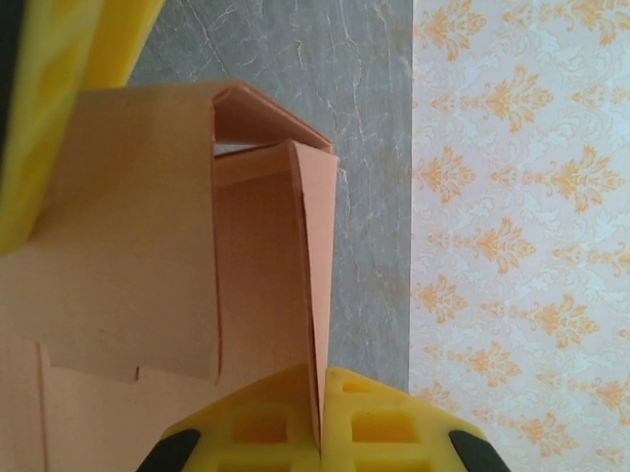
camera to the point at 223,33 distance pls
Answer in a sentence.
Seen from the camera, the point at 223,33 lies at a depth of 18.6 centimetres.
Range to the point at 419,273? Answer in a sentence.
In camera coordinates, the point at 419,273 has a depth of 46.4 centimetres.
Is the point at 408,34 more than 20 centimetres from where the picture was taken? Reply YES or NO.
YES
